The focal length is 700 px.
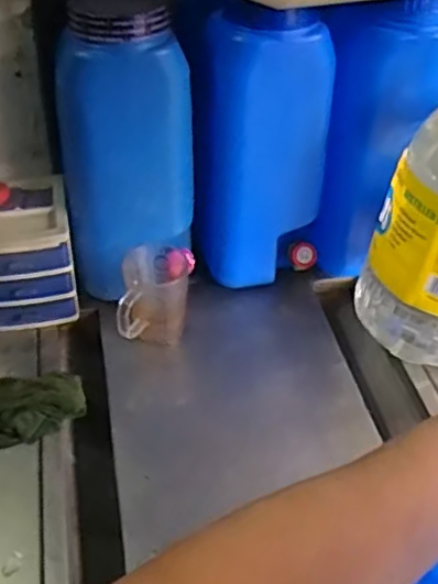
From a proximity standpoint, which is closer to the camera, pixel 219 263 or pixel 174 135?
pixel 174 135

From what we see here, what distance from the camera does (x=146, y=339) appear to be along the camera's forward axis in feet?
3.17

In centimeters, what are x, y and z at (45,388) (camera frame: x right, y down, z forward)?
(-21.3, 11.9, 86.0)

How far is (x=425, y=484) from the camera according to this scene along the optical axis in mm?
338

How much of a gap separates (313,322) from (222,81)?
36.1cm

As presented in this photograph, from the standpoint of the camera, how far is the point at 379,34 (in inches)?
33.36

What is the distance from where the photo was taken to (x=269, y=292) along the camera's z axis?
3.454 ft

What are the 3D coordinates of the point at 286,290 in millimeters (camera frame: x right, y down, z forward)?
(102, -2, 1055)

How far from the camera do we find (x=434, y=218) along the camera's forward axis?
0.81 meters

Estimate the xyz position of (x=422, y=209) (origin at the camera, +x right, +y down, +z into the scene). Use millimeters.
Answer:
(240, -98, 824)

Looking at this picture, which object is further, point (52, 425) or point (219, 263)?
point (219, 263)

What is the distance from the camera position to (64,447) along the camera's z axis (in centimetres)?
86.7

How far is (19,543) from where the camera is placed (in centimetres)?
75.1

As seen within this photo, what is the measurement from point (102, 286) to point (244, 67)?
362 mm

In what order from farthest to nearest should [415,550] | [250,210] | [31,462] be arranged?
[250,210]
[31,462]
[415,550]

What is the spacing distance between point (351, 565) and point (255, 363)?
2.127 feet

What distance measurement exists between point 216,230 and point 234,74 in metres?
0.23

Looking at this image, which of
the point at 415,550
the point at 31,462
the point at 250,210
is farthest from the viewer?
the point at 250,210

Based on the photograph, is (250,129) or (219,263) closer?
(250,129)

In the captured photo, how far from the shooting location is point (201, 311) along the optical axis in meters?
1.03

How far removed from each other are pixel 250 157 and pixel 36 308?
1.182ft

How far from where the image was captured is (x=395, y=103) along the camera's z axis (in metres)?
0.90

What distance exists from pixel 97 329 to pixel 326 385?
0.34 m
